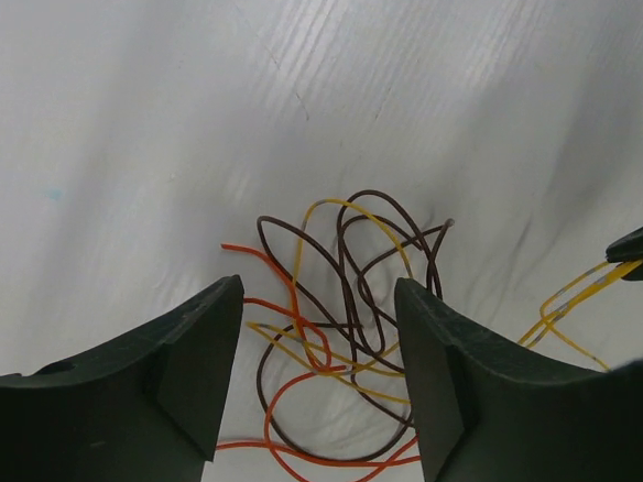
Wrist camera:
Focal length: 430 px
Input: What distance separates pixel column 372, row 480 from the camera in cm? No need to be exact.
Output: It's about 20 centimetres away.
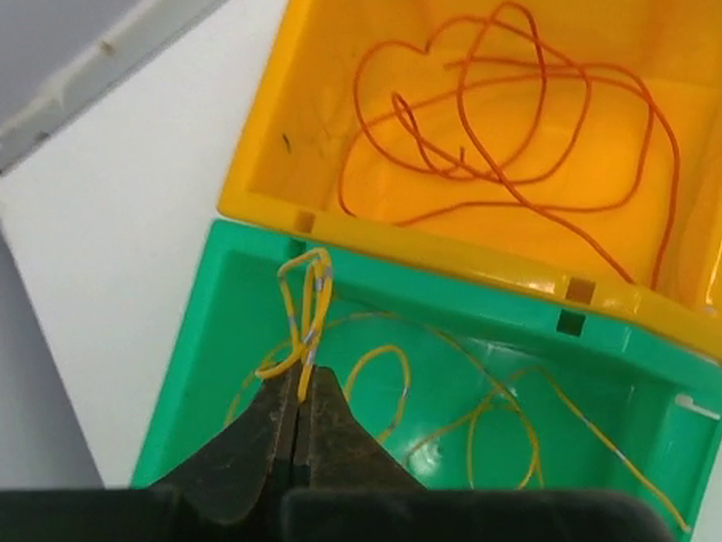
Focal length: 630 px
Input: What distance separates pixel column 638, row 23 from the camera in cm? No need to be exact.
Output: It's about 23 centimetres away.
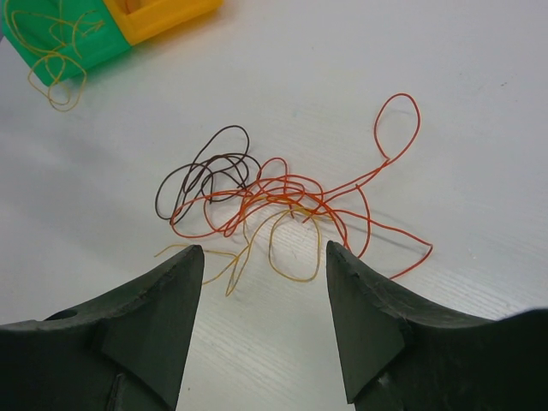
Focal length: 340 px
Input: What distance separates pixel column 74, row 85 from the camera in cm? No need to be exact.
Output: It's about 43 centimetres away.
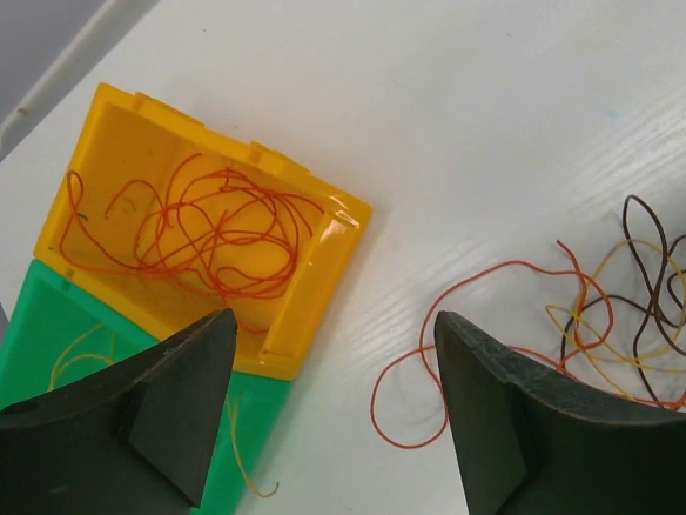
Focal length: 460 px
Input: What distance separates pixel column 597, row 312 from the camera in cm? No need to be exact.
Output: It's about 25 centimetres away.
